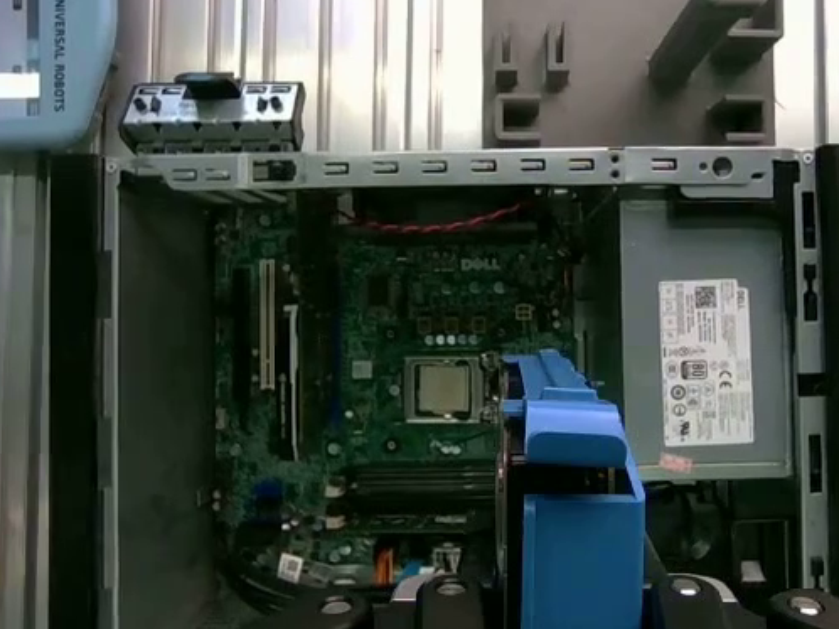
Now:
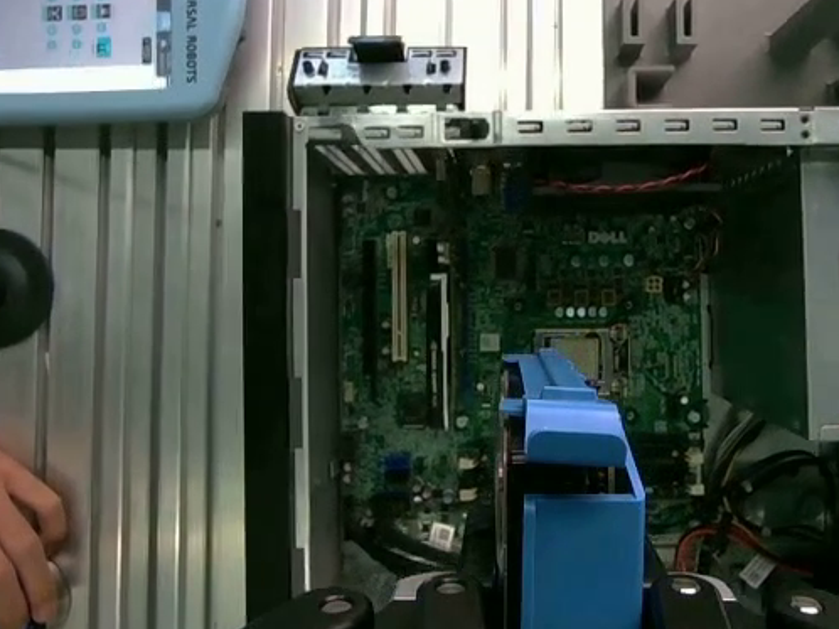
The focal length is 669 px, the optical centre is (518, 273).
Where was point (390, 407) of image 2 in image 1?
[262, 434]
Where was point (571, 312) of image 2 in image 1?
[442, 340]
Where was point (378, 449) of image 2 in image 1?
[250, 476]
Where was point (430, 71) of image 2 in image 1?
[261, 108]
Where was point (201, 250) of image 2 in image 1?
hidden
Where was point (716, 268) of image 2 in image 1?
[590, 296]
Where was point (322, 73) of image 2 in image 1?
[154, 110]
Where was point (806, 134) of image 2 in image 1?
[615, 173]
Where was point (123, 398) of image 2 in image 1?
[2, 424]
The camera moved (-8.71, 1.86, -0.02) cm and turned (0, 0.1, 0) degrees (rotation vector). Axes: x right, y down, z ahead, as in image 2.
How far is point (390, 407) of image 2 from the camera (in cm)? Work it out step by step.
In image 1: (262, 434)
Lens distortion: small
With the camera's turn undone = (262, 434) rotated by (0, -0.1, 0) degrees = (261, 434)
Parallax in x = 261 - 390 = -129 px
Pixels from centre = 261 - 518 = -257 px
Depth = (focal length * move right - pixels from centre * move ahead) / parallax = (669 * (-8.71) - (-257) * (-0.02)) / (-129) = (-5826.99 - 5.14) / (-129) = -5832.13 / (-129) = 45.2 cm
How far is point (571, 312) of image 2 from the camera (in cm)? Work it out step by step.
In image 1: (442, 340)
Lens distortion: small
With the camera's turn undone = (442, 340) rotated by (0, -0.1, 0) degrees = (441, 340)
Parallax in x = 441 - 571 = -130 px
Pixels from centre = 441 - 518 = -77 px
Depth = (focal length * move right - pixels from centre * move ahead) / parallax = (669 * (-8.71) - (-77) * (-0.02)) / (-130) = (-5826.99 - 1.54) / (-130) = -5828.53 / (-130) = 44.8 cm
